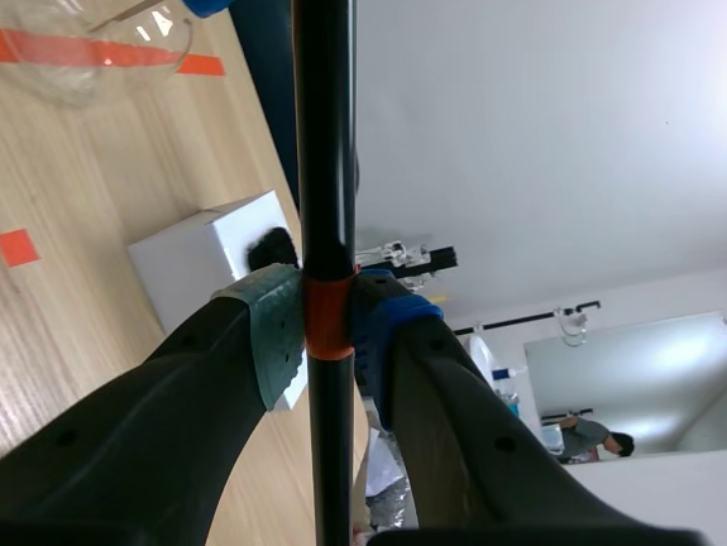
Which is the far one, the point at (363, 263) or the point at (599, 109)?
I'd go with the point at (363, 263).

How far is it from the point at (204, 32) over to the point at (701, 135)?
Best guess: 1.56 m.

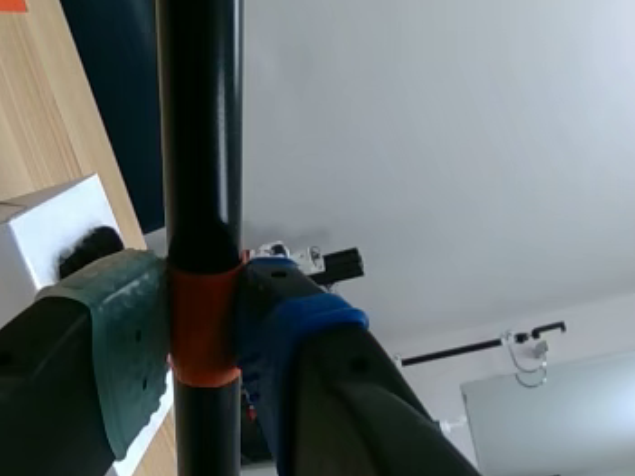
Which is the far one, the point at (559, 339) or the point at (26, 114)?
I'd go with the point at (559, 339).

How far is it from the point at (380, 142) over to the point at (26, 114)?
Best guess: 1.28 m.

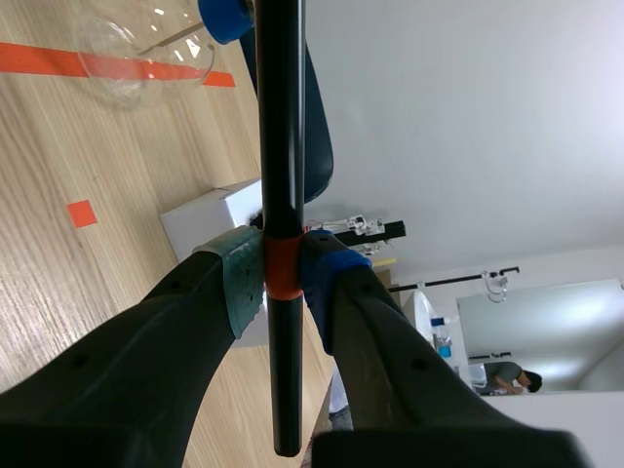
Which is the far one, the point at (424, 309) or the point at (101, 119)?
I'd go with the point at (424, 309).

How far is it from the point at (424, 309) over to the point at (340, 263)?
Best guess: 2.35 m.

